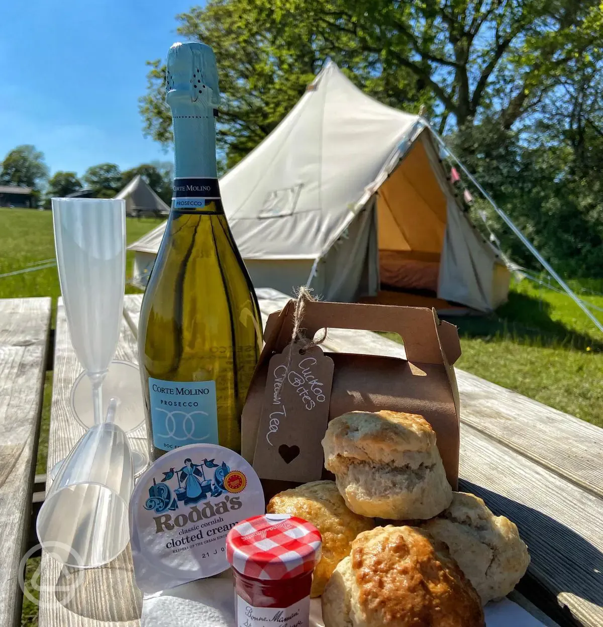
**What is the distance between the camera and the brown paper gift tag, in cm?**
49.7

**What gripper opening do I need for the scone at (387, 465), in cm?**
6.5

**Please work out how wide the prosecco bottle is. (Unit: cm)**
7.7

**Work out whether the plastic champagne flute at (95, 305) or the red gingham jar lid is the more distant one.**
plastic champagne flute

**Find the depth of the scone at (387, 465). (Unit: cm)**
43.4

